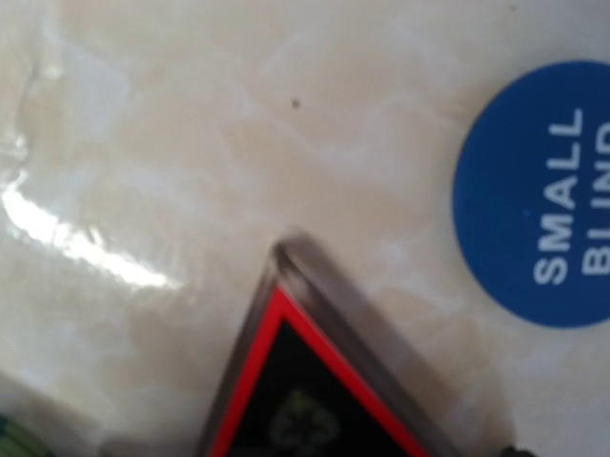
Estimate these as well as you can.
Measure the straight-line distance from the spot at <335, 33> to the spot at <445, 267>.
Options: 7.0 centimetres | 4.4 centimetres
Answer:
4.4 centimetres
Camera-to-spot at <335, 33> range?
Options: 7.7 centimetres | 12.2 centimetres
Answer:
7.7 centimetres
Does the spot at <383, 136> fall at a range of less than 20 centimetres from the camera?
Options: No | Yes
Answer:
Yes
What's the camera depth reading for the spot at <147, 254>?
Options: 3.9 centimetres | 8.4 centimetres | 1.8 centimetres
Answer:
8.4 centimetres
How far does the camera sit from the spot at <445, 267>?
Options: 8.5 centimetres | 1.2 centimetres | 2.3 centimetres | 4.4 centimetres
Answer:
8.5 centimetres
